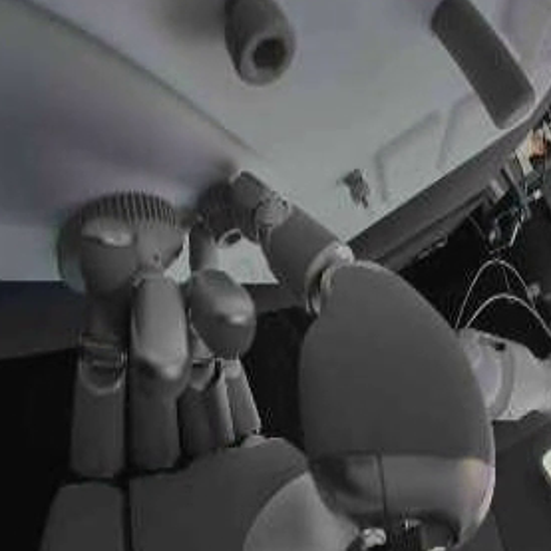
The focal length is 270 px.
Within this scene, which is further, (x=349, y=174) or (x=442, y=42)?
(x=349, y=174)

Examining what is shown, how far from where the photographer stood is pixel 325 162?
14.9cm

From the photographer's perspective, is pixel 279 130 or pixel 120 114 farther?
pixel 279 130

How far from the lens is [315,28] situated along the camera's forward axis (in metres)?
0.063

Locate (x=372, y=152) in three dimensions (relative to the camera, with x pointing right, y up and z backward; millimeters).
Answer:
(64, 64, -162)

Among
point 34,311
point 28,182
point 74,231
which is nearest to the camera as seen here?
point 28,182

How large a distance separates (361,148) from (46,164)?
0.154 m

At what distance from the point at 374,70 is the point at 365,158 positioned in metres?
0.080

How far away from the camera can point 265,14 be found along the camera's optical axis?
0.132ft

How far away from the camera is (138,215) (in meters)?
0.095

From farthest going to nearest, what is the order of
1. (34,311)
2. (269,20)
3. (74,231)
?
(34,311) > (74,231) > (269,20)

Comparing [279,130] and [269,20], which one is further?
[279,130]

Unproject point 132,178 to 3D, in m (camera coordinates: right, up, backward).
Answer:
(-0.054, 0.030, -0.092)

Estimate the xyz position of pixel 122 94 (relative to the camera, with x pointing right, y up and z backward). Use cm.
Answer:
(-4.3, 4.1, -6.2)

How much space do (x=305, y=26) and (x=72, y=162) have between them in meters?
0.078

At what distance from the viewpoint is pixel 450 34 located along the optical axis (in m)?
0.065

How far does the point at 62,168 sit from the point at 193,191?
60 mm

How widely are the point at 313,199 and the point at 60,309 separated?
18.9 centimetres

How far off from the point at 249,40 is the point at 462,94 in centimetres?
16.8

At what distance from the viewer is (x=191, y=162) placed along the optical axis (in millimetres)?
102

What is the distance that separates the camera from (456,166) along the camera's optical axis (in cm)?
27.4

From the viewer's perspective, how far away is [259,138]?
94 millimetres

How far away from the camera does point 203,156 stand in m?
0.102
